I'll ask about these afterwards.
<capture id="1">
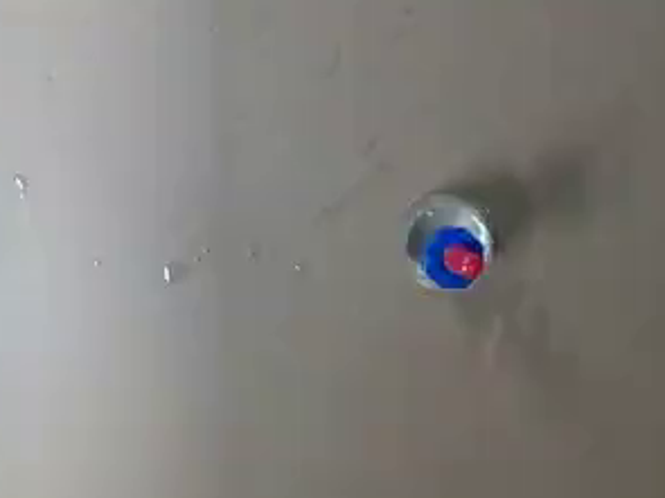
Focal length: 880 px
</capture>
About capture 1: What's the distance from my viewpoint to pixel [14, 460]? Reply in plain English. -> It's 64.1 cm away.
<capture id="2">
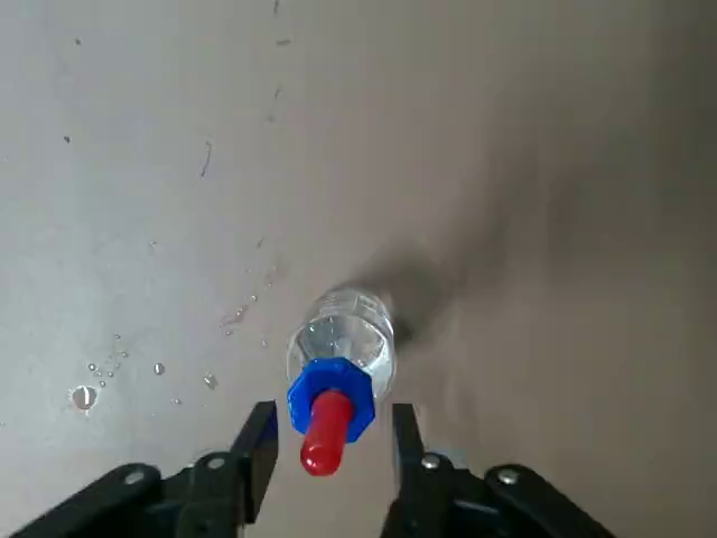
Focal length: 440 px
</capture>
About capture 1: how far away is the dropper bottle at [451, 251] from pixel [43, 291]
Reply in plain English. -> I get 29.9 cm.
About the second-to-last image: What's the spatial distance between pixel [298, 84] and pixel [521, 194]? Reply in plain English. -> Estimated: 16.8 cm.
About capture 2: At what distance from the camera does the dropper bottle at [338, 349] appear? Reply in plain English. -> It's 19.8 cm away.
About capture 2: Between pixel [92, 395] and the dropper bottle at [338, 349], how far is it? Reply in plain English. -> About 19.9 cm.
